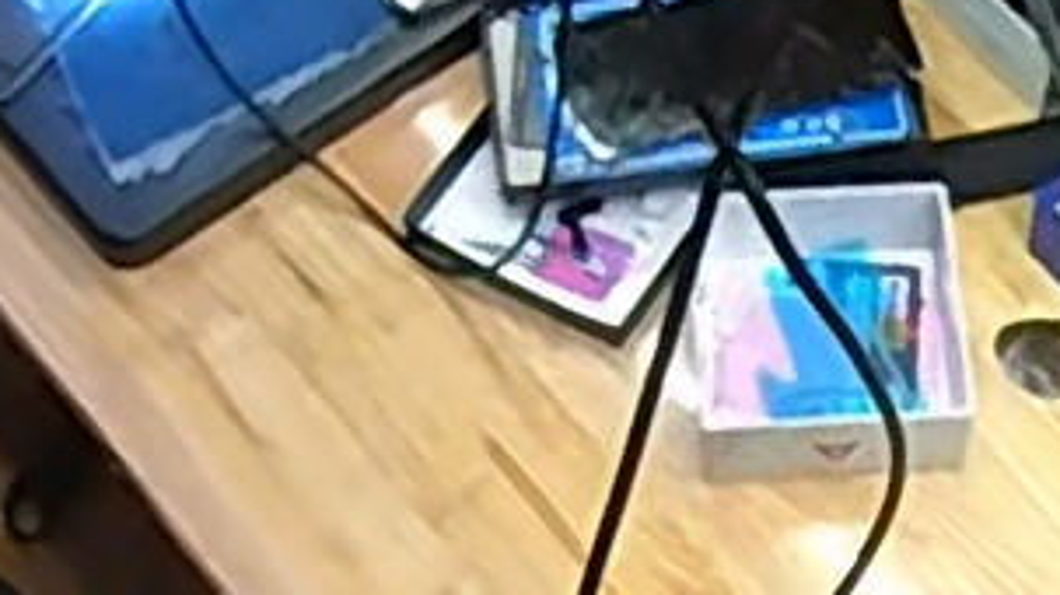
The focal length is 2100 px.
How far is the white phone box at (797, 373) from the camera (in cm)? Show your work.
Edges: (672, 387), (972, 387)
Real span: about 11.8 cm
Span in pixels = 972 - 672 = 300 px
Depth = focal length * real span / span in pixels = 2100 * 11.8 / 300 = 82.6 cm
